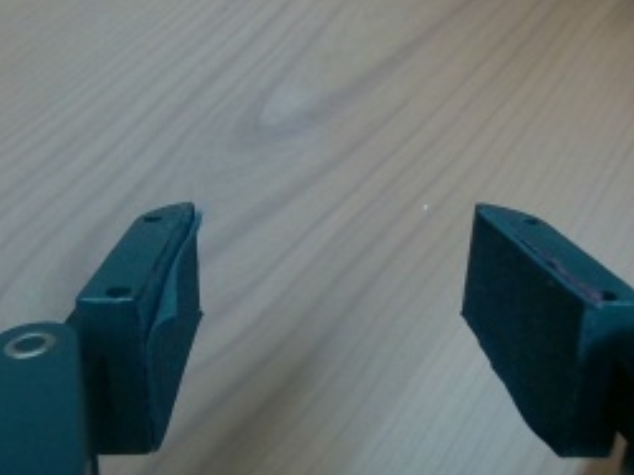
What distance separates the spot at pixel (71,173) from the camera? Report lengths in inches. Roughly is fine.
6 inches
The spot at pixel (44,198) — depth? Report lengths in inches. Roughly is fine.
6 inches
Which has the lower depth value, the spot at pixel (428,357) or the spot at pixel (531,269)?
the spot at pixel (531,269)
